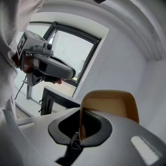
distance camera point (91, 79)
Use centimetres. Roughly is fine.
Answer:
58 cm
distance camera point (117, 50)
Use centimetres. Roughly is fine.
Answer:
52 cm
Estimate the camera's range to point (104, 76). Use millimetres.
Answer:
586 mm
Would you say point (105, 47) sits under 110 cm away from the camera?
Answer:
yes
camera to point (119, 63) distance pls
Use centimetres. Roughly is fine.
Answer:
57 cm
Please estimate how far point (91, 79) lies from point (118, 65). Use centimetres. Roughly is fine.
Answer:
40 cm
